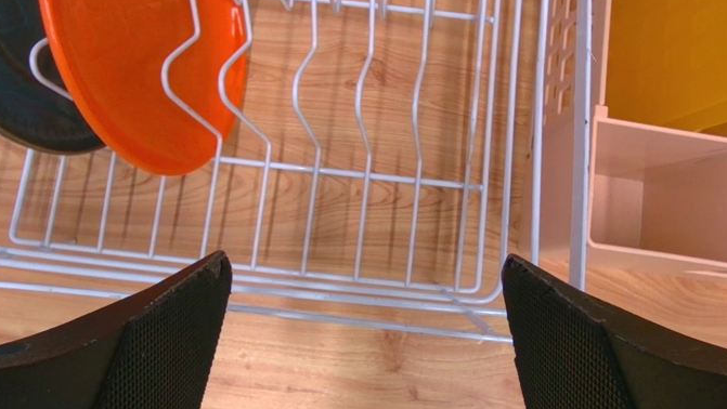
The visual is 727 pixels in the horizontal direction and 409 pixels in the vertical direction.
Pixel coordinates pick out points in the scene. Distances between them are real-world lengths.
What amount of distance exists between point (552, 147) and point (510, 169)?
0.04 m

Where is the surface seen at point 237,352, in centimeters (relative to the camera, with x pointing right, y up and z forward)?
(-7.7, -9.1, 28.7)

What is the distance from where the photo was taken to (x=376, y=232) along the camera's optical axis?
0.30 m

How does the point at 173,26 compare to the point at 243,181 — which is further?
the point at 243,181

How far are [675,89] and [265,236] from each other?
0.24 m

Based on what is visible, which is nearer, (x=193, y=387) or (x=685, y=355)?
(x=685, y=355)

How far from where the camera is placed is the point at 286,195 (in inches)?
11.87

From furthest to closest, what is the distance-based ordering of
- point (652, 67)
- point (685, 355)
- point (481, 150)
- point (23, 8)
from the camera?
point (481, 150)
point (652, 67)
point (23, 8)
point (685, 355)

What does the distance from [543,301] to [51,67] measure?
246mm

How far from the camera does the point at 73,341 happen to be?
3.09 inches

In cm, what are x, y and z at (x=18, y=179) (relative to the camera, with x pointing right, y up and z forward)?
(-21.8, 1.6, 29.6)

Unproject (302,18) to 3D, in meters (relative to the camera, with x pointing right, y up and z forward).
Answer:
(-0.041, 0.127, 0.320)

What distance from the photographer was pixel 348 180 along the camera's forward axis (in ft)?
1.00

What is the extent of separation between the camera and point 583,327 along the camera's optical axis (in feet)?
0.30

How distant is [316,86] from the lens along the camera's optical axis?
1.028ft

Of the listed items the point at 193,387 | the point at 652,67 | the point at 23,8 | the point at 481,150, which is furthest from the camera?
the point at 481,150

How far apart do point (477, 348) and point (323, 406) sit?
102 mm

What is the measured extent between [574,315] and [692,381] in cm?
3.5

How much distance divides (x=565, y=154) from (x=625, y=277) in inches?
4.37

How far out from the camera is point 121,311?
0.312 feet

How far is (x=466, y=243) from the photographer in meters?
0.30

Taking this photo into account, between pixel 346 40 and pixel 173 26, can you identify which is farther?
pixel 346 40

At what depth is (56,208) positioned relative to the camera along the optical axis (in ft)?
0.96
